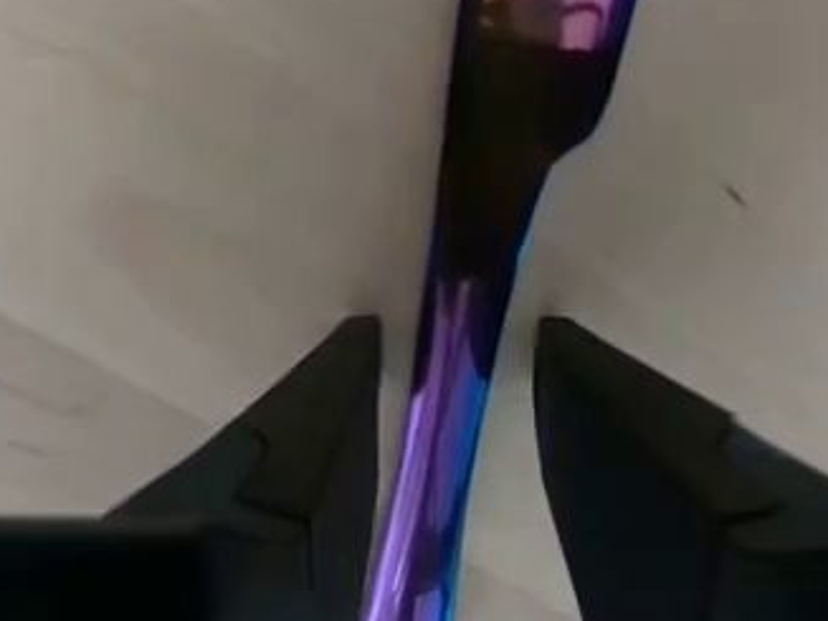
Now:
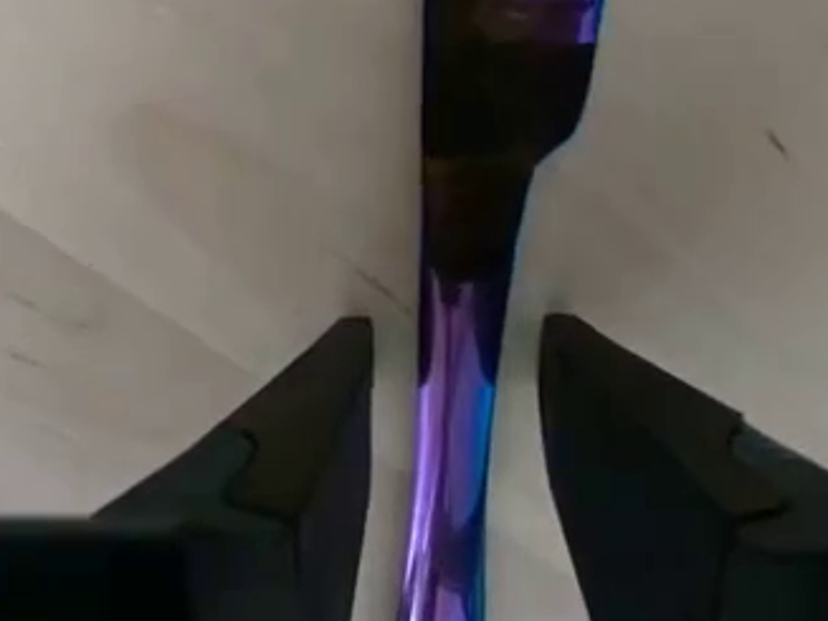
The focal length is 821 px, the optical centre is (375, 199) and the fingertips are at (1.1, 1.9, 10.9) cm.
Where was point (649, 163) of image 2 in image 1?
[620, 215]
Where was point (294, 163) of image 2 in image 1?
[269, 238]
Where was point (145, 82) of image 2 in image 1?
[119, 171]
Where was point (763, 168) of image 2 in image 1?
[722, 216]
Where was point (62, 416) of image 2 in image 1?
[57, 497]
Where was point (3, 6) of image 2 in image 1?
out of view
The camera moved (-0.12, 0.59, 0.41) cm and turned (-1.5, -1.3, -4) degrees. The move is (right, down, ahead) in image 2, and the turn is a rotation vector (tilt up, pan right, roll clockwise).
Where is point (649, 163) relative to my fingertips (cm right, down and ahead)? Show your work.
In image 1: (620, 215)
Lens distortion: small
Corrected for the turn = (620, 215) rotated by (1.5, 1.3, 4) degrees = (639, 211)
Parallax in y = 211 - 163 = 48 px
Pixels from centre = 211 - 199 = 12 px
Depth = (focal length × move down - pixels from centre × move ahead) / parallax = (821 × 0.59 - 12 × 0.41) / 48 = (484.39 - 4.92) / 48 = 479.47 / 48 = 10.0 cm
Right of the camera = (x - centre x) × depth / focal length = (649 - 375) × 10.0 / 821 = 3.3 cm
Down from the camera = (y - centre y) × depth / focal length = (163 - 199) × 10.0 / 821 = -0.4 cm
Offset = (right, down, depth) - fingertips = (3.3, -0.4, 10.0) - (1.1, 1.9, 10.9) = (2.2, -2.3, -0.9) cm
Would the fingertips close on that exact spot? no
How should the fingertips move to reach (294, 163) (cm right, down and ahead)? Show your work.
In image 1: (269, 238)
Lens distortion: small
Corrected for the turn = (269, 238) rotated by (1.5, 1.3, 4) degrees = (286, 210)
Parallax in y = 210 - 163 = 47 px
Pixels from centre = 210 - 199 = 11 px
Depth = (focal length × move down - pixels from centre × move ahead) / parallax = (821 × 0.59 - 11 × 0.41) / 47 = (484.39 - 4.51) / 47 = 479.88 / 47 = 10.2 cm
Right of the camera = (x - centre x) × depth / focal length = (294 - 375) × 10.2 / 821 = -1.0 cm
Down from the camera = (y - centre y) × depth / focal length = (163 - 199) × 10.2 / 821 = -0.4 cm
Offset = (right, down, depth) - fingertips = (-1.0, -0.4, 10.2) - (1.1, 1.9, 10.9) = (-2.1, -2.3, -0.7) cm
Would the fingertips close on that exact spot? no
